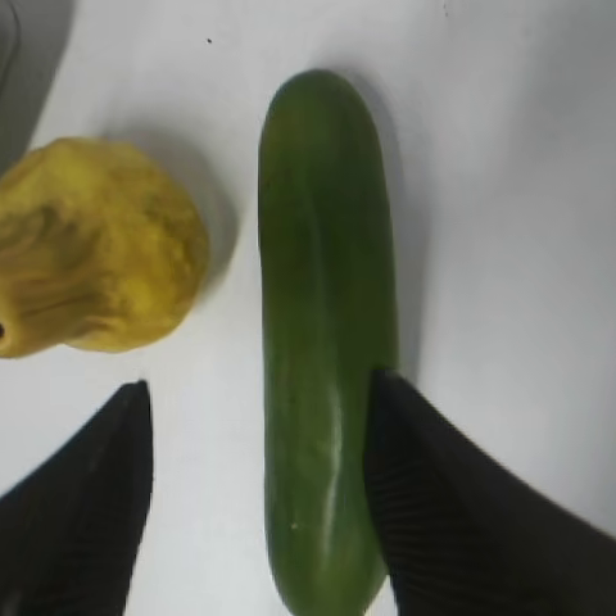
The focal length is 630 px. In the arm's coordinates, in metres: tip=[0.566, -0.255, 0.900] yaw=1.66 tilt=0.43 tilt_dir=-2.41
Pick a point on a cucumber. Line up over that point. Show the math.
Cucumber: at (325, 334)
Going straight down, the gripper lands at: (314, 353)
Offset right in the image ≈ 0.004 m
Offset up in the image ≈ 0.006 m
Image right, in the arm's axes = (cos(yaw), sin(yaw)) = (cos(1.66), sin(1.66)) = (-0.089, 0.996)
Image up, in the arm's axes = (-sin(yaw), cos(yaw)) = (-0.996, -0.089)
Move = offset right * image right + offset up * image up = 0.004 * (-0.089, 0.996) + 0.006 * (-0.996, -0.089) = (-0.006, 0.003) m
Target = tip + move = (0.566, -0.255) + (-0.006, 0.003) = (0.560, -0.252) m
Length of the move = sqrt((-0.006)^2 + 0.003^2) = 0.007 m
Lined up before moving (within 0.02 m)? 0.007 < 0.02, so yes
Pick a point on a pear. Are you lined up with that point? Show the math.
Pear: at (89, 249)
Going straight down, the gripper lands at: (314, 353)
Offset right in the image ≈ -0.061 m
Offset up in the image ≈ 0.031 m
Image right, in the arm's axes = (cos(yaw), sin(yaw)) = (cos(1.66), sin(1.66)) = (-0.089, 0.996)
Image up, in the arm's axes = (-sin(yaw), cos(yaw)) = (-0.996, -0.089)
Move = offset right * image right + offset up * image up = -0.061 * (-0.089, 0.996) + 0.031 * (-0.996, -0.089) = (-0.025, -0.064) m
Target = tip + move = (0.566, -0.255) + (-0.025, -0.064) = (0.541, -0.319) m
Length of the move = sqrt((-0.025)^2 + (-0.064)^2) = 0.069 m
Lined up (within 0.02 m)? 0.069 >= 0.02, so no
